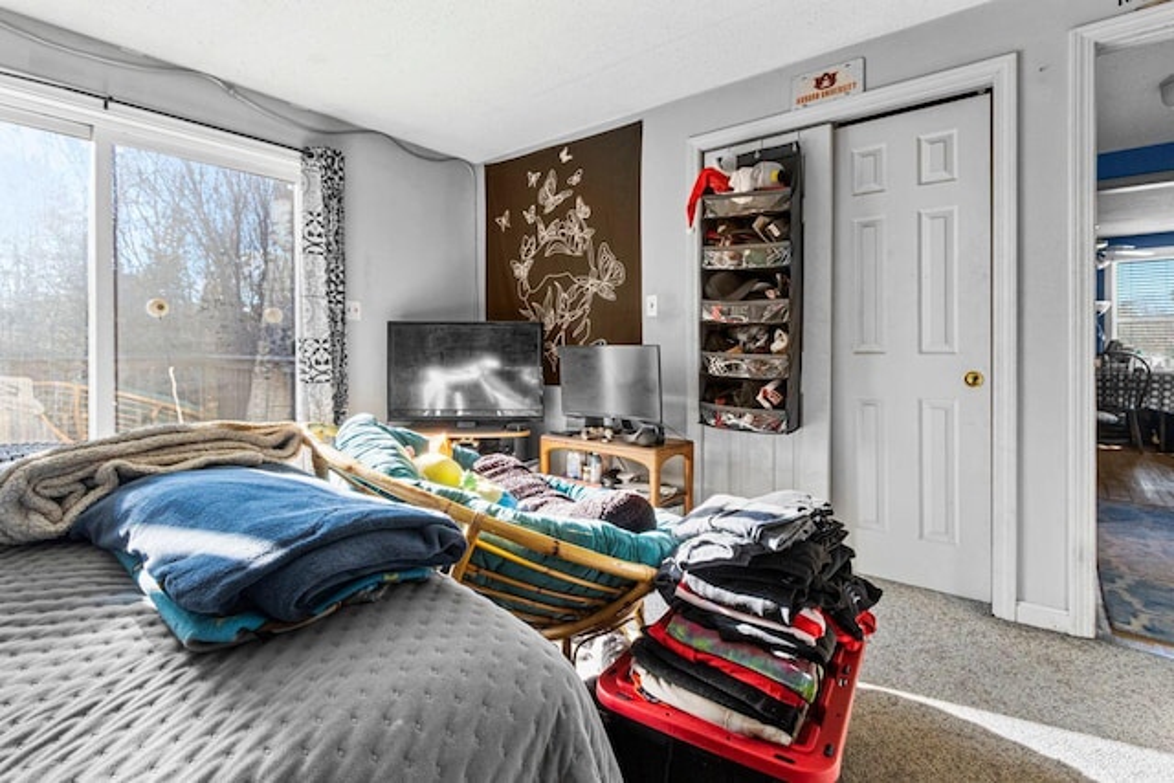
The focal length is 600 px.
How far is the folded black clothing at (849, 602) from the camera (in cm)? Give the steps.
Edges: (822, 585), (871, 611)
Actual size ≈ 11.1 cm
Size in pixels = sqrt((871 - 822)^2 + (611 - 585)^2) = 55 px
Distance = focal length * actual size / size in pixels = 600 * 11.1 / 55 = 121.1 cm
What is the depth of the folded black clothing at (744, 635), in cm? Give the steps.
Edges: (671, 606), (834, 647)
Actual size ≈ 30.9 cm
Size in pixels = sqrt((834 - 671)^2 + (647 - 606)^2) = 168 px
Distance = focal length * actual size / size in pixels = 600 * 30.9 / 168 = 110.4 cm
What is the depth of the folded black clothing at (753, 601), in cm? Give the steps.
Edges: (683, 574), (810, 610)
Actual size ≈ 24.0 cm
Size in pixels = sqrt((810 - 683)^2 + (610 - 574)^2) = 132 px
Distance = focal length * actual size / size in pixels = 600 * 24.0 / 132 = 109.1 cm
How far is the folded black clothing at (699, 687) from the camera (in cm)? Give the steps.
Edges: (631, 646), (798, 727)
Actual size ≈ 34.0 cm
Size in pixels = sqrt((798 - 631)^2 + (727 - 646)^2) = 186 px
Distance = focal length * actual size / size in pixels = 600 * 34.0 / 186 = 109.7 cm
